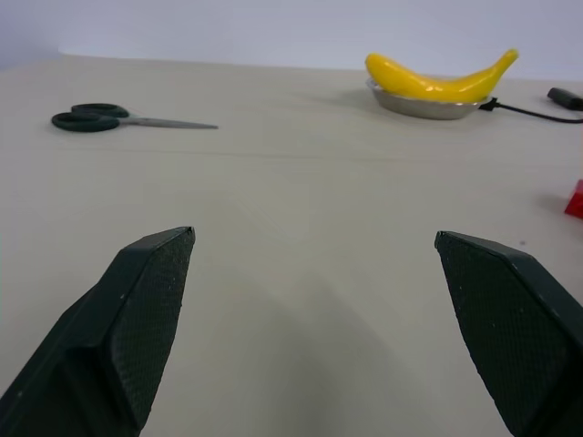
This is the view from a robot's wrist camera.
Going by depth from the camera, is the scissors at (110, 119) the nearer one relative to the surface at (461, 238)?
no
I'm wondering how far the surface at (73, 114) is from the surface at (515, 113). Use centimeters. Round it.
roughly 54 cm
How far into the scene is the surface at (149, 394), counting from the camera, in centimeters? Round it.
roughly 7 cm
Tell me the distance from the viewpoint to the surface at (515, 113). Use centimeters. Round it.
roughly 49 cm
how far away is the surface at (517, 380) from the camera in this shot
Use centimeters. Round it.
roughly 7 cm
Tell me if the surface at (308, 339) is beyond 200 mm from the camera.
no
